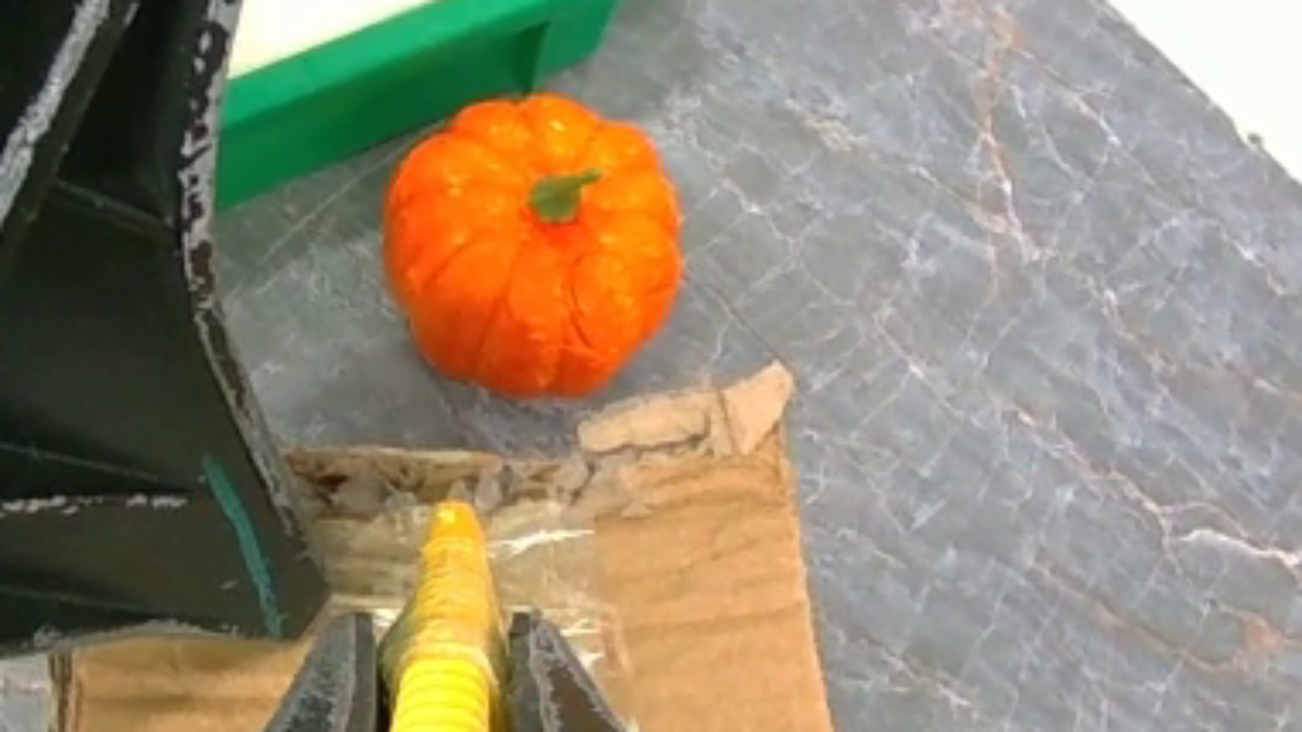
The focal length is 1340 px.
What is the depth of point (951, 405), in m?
0.386
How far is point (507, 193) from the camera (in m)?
0.333
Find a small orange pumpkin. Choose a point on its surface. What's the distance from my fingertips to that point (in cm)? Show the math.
Where the fingertips would meet: pixel (445, 655), depth ≈ 14.9 cm
Small orange pumpkin: pixel (527, 230), depth ≈ 33.0 cm
Forward = object depth − fingertip depth = 33.0 − 14.9 = 18.1 cm
Right of the fingertips ≈ 1.8 cm
Down from the fingertips ≈ -8.2 cm
Total distance = √(forward² + right² + down²) = √(18.1² + 1.8² + (-8.2)²) = 20.0 cm
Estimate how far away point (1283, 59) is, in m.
0.439
